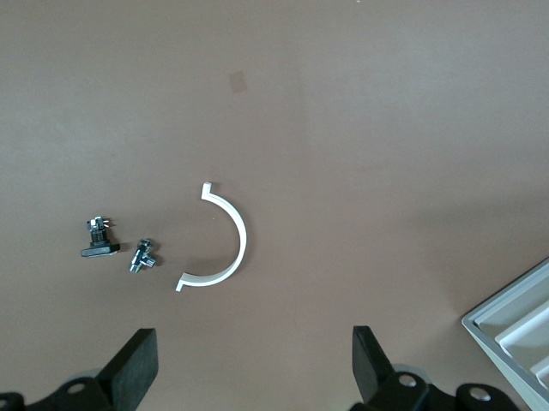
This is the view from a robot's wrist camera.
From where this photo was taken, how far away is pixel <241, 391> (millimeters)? Estimated at 634 mm.
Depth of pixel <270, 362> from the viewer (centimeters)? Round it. That's 62 cm.
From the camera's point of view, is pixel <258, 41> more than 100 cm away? No.
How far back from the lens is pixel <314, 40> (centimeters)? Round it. 51 cm or so.
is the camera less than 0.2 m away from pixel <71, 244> No.
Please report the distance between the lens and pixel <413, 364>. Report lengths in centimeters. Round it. About 62 cm from the camera.
